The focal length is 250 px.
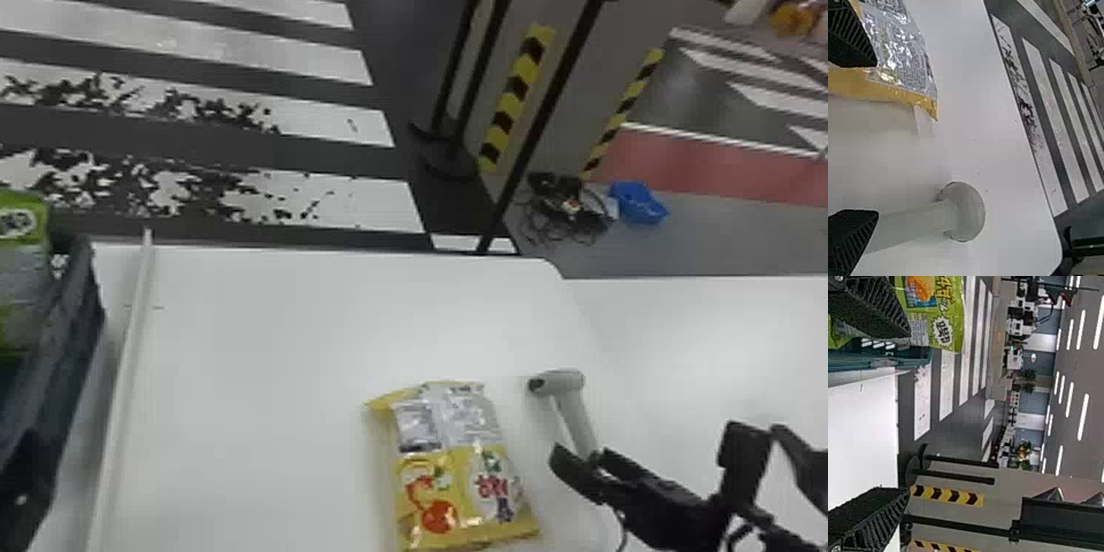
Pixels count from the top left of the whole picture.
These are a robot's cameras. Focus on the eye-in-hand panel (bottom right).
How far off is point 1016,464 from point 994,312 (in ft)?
21.754

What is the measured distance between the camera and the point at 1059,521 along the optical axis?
5.460 feet

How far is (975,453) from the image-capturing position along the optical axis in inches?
255.63

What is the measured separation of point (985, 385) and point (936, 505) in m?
4.214

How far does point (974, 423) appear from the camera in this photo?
5871 mm

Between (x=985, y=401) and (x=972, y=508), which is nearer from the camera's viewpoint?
(x=972, y=508)

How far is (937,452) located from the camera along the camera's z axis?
140.33 inches

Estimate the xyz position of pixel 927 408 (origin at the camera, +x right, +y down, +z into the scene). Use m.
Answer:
(-0.431, -0.060, 2.993)

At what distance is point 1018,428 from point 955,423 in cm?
911.7

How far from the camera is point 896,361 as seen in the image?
40.7 cm

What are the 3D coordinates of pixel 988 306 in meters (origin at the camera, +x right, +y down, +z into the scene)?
(0.515, -2.438, 5.612)

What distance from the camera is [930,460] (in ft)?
10.666

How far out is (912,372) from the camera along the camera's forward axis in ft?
8.193

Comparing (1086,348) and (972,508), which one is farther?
(1086,348)

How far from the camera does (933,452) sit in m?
3.355

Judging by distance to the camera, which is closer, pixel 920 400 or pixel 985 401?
pixel 920 400

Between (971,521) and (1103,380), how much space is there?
4.048m
